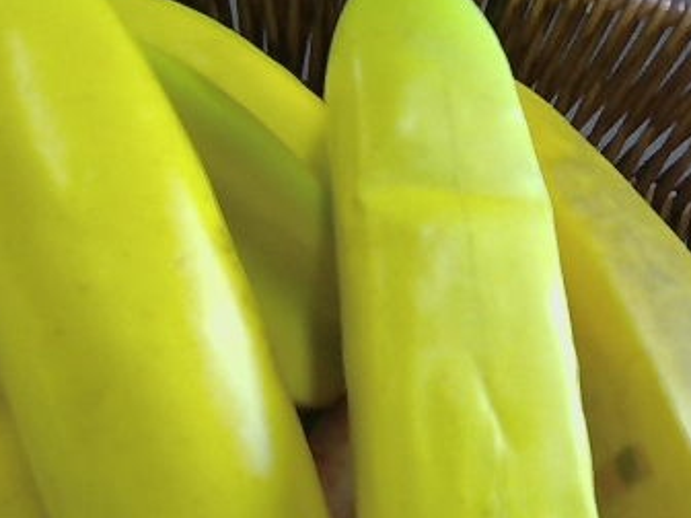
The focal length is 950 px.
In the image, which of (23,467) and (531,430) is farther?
(23,467)

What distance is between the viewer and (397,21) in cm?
14.1

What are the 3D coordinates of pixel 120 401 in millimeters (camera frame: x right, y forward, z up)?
(-31, 133, -20)

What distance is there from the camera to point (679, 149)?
235 mm

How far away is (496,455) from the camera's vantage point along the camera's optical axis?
0.382ft

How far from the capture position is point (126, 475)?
134 mm

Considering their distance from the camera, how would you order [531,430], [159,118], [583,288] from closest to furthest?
1. [531,430]
2. [159,118]
3. [583,288]

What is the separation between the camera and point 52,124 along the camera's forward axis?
136mm

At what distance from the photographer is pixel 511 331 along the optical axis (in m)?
0.12

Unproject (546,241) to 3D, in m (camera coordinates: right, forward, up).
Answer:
(0.027, 0.128, 0.002)

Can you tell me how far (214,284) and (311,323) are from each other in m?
0.03

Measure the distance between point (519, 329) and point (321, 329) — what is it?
4.8 centimetres

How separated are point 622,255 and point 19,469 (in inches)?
4.48

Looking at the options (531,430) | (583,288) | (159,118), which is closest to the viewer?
(531,430)

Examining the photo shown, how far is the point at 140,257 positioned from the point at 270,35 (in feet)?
0.35

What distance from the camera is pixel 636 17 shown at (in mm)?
206

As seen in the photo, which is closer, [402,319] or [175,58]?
[402,319]

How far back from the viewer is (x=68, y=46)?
140mm

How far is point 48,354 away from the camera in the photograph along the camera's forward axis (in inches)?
5.35

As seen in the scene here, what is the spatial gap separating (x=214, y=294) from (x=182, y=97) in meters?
0.04

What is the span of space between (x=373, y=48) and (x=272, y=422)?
5.7 centimetres

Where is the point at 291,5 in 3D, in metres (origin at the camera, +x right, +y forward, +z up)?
(-0.012, 0.218, 0.058)
